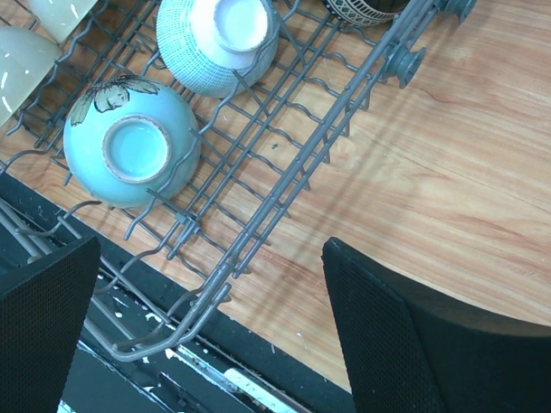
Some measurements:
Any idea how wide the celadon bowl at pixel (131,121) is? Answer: I'd put it at 4.2 inches.
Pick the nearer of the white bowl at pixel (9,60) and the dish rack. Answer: Should be the white bowl.
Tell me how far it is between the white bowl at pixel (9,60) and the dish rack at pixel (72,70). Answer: I'd say 3.3 inches.
